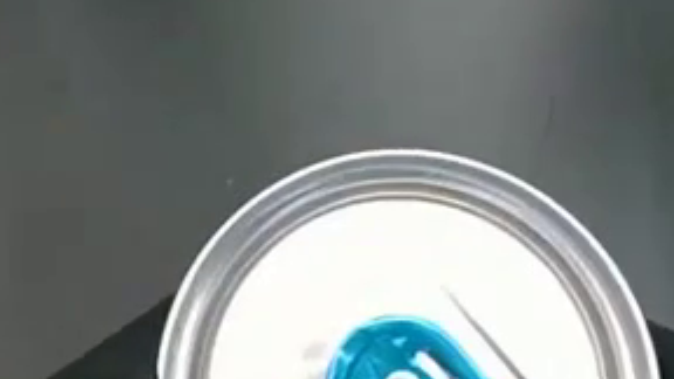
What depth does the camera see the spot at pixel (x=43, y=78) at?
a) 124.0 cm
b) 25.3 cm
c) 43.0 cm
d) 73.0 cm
b)
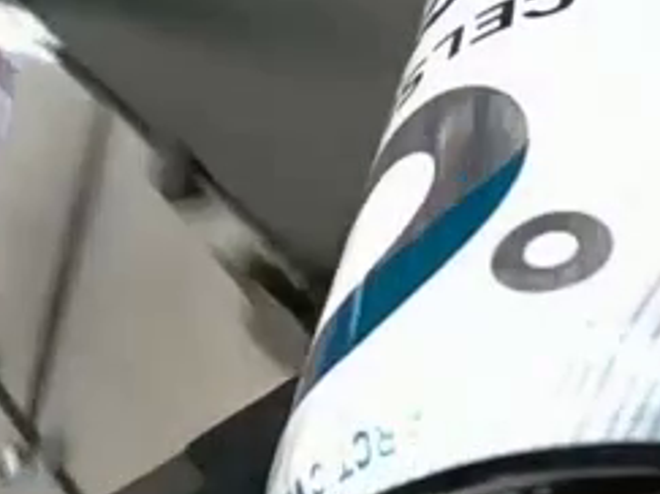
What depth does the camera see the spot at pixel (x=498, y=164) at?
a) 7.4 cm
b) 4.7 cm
a)
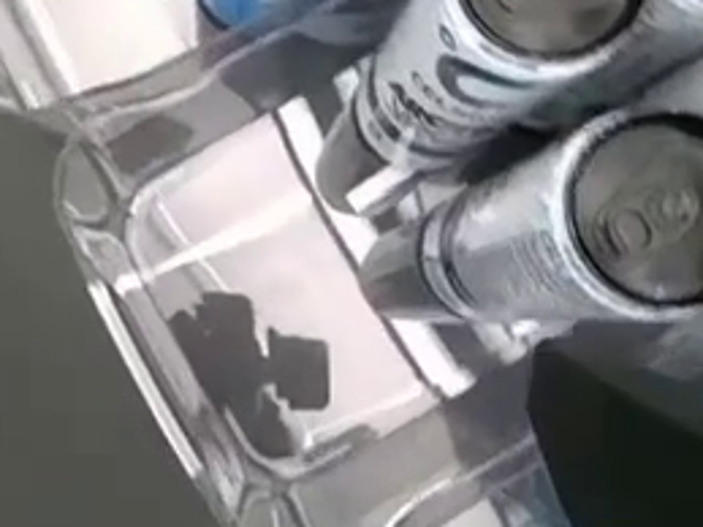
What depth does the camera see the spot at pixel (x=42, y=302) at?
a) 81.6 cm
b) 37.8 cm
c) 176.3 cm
b)
